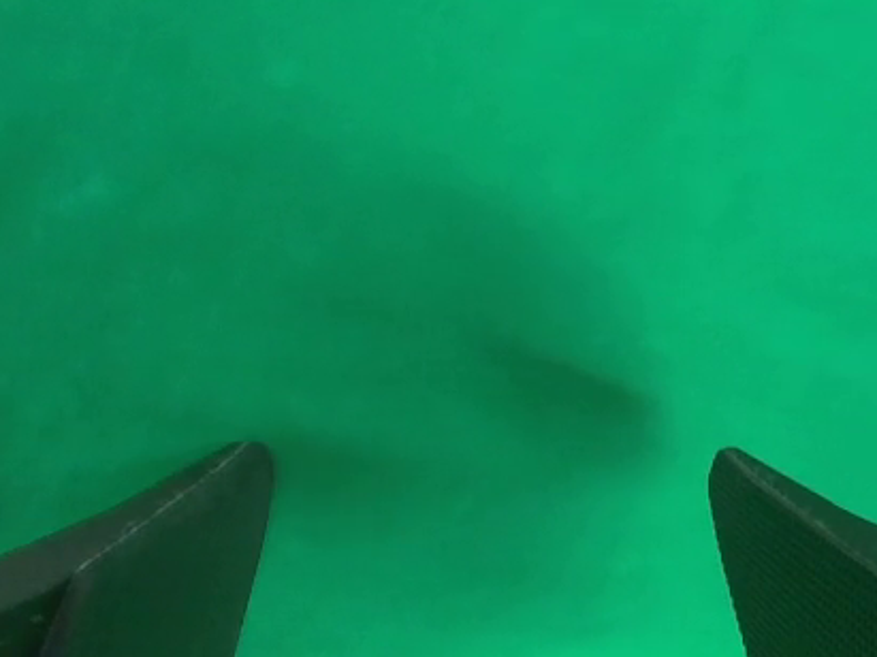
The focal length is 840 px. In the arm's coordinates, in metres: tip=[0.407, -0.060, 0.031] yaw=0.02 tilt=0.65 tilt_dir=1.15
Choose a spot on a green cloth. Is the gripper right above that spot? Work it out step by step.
Green cloth: at (491, 180)
Spot straight below the gripper: (463, 439)
Offset right in the image: about 0.005 m
Offset up in the image: about 0.049 m
Image right, in the arm's axes = (cos(yaw), sin(yaw)) = (cos(0.02), sin(0.02)) = (1.000, 0.020)
Image up, in the arm's axes = (-sin(yaw), cos(yaw)) = (-0.020, 1.000)
Move = offset right * image right + offset up * image up = 0.005 * (1.000, 0.020) + 0.049 * (-0.020, 1.000) = (0.004, 0.049) m
New position = tip + move = (0.407, -0.060) + (0.004, 0.049) = (0.411, -0.011) m
Distance to move = sqrt(0.004^2 + 0.049^2) = 0.049 m
Lined up (within 0.02 m)? 0.049 >= 0.02, so no
